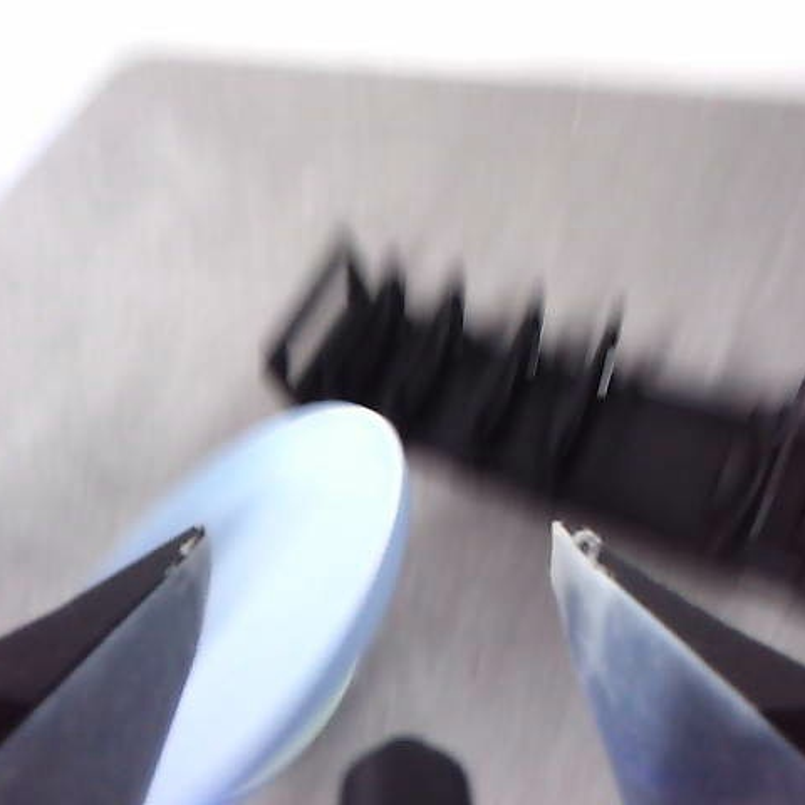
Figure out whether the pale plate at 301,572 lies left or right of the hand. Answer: left
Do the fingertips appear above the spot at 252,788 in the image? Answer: yes
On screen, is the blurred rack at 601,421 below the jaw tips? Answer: no
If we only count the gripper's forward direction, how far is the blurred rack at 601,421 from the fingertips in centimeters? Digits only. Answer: 35.8
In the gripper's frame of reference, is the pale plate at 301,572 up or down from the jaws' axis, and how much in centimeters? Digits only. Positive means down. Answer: 13.6
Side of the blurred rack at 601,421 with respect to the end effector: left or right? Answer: right
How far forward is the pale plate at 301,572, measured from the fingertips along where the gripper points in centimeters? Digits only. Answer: 19.3
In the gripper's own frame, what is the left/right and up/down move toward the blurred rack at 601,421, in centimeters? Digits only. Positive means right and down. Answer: [14.1, 12.7]
